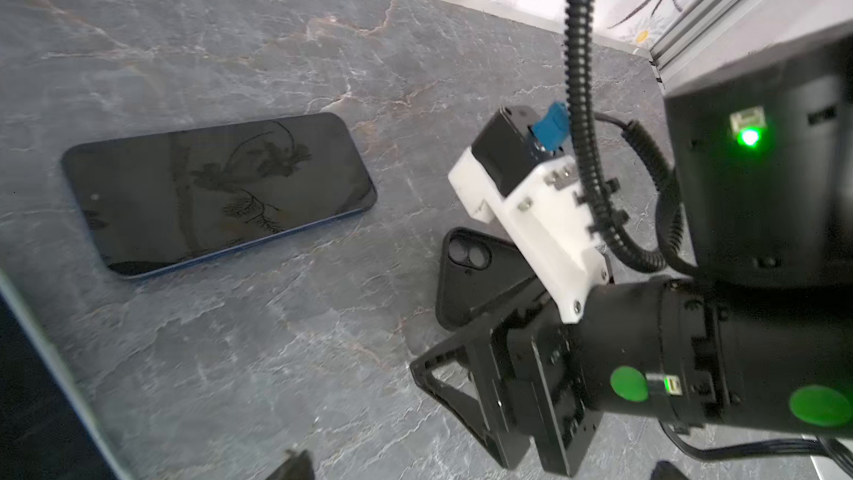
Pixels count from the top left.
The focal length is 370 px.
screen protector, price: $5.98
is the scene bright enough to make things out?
yes, it's bright enough to see things clearly.
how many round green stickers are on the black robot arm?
there are two round green stickers on it.
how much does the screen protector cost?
$5.98
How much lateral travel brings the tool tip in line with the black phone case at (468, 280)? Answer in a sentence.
It's 6 mm to the left.
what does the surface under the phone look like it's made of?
it looks like grey marble or a stone-look material.
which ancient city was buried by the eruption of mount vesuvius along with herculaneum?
pompeii
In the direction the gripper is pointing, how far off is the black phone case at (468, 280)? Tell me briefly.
189 mm more.
